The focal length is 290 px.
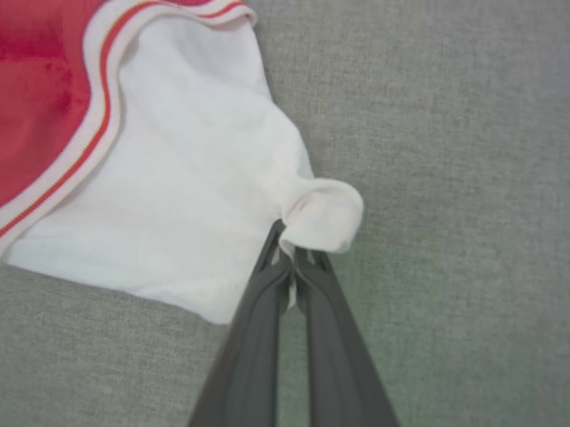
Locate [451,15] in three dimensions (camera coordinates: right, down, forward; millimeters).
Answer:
(74, -88, 123)

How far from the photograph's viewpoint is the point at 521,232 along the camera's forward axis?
4.36 inches

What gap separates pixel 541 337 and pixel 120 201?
16.9cm

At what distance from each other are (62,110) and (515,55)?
0.191 m

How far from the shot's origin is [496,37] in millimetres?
122

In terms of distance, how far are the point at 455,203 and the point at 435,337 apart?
0.052 metres

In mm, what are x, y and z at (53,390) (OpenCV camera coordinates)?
(-92, 70, 111)

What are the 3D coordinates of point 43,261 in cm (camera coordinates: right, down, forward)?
(-9.0, 1.8, 10.7)

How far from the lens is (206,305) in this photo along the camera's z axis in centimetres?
10.2

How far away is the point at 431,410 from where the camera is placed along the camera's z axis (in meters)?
0.105

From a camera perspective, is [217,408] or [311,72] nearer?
[217,408]

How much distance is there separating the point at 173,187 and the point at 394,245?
0.087 metres

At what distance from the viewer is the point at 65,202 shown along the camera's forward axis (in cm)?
10.9

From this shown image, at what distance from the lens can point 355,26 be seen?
4.81 inches

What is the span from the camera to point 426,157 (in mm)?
114

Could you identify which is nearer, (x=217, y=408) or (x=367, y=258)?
(x=217, y=408)

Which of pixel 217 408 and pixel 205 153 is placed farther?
pixel 205 153

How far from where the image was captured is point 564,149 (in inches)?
4.53

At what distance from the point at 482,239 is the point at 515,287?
0.022 m

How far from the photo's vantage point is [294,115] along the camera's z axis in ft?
0.384

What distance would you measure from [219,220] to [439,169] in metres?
0.088
